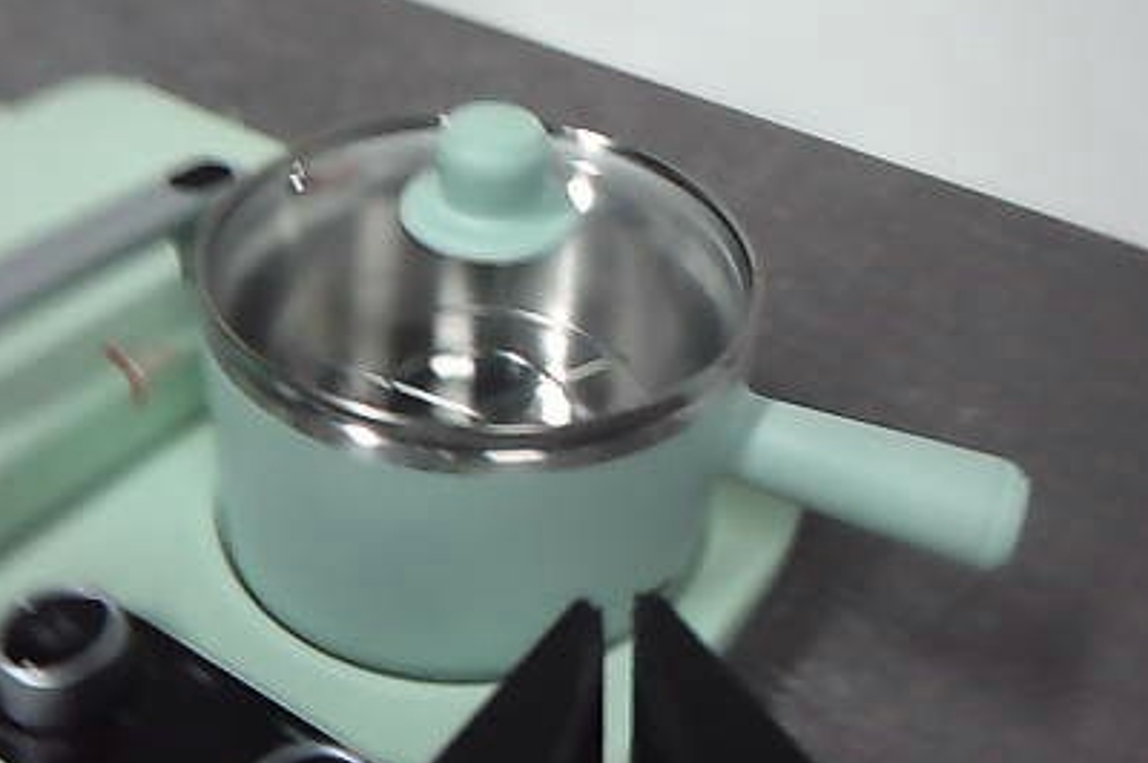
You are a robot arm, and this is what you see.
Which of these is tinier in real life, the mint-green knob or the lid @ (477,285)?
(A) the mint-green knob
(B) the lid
(A) the mint-green knob
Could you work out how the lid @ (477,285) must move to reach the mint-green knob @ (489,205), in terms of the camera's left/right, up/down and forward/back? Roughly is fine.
Right by 0.01 meters / up by 0.02 meters / back by 0.07 meters.
